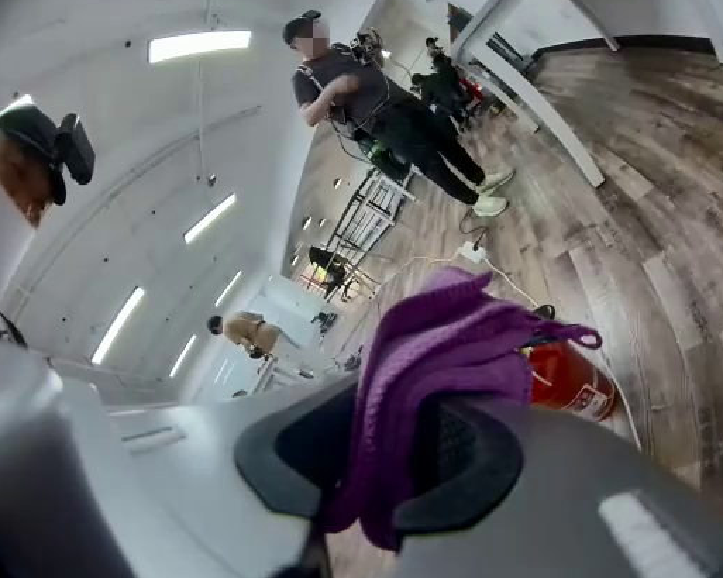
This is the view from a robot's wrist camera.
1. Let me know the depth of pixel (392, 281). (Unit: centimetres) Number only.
223.2
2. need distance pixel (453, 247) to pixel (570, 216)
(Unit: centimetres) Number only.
83.1
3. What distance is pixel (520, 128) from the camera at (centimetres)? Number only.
114.3
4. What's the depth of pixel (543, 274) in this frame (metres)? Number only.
0.623
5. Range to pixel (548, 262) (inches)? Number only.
24.2
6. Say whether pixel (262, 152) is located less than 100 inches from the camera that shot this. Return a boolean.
False
